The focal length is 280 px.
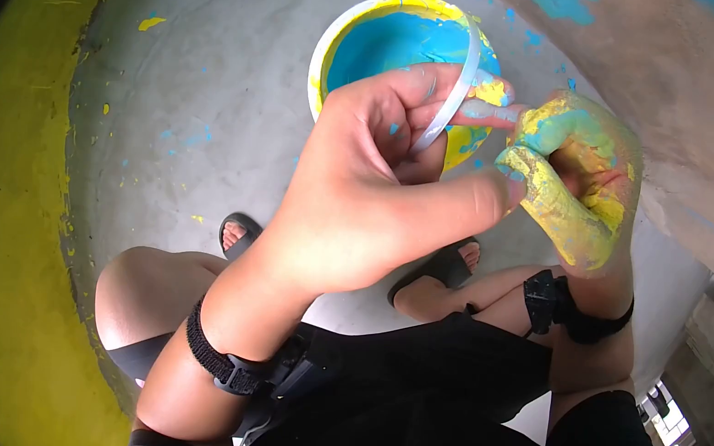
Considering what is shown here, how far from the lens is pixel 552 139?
0.312ft

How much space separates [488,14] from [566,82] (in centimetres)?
27.9

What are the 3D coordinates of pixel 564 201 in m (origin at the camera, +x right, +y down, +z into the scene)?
(0.086, -0.010, 0.094)

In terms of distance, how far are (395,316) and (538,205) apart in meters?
0.711

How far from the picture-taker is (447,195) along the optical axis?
0.287 feet

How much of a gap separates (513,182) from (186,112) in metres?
0.665

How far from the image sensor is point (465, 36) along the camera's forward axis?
204 millimetres

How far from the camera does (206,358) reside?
5.55 inches

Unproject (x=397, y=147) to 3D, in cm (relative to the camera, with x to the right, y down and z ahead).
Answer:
(2.1, -4.1, 14.8)

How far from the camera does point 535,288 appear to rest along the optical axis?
199 mm

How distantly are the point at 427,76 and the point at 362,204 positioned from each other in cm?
7.1

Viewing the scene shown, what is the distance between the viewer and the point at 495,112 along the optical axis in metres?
0.127

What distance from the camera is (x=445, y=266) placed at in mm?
659

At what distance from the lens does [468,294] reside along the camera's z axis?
46.4 cm

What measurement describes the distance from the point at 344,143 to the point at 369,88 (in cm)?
2.8

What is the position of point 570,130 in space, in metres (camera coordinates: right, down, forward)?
(0.090, -0.040, 0.090)

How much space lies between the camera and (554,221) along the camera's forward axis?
98 mm

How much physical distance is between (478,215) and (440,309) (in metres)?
0.464
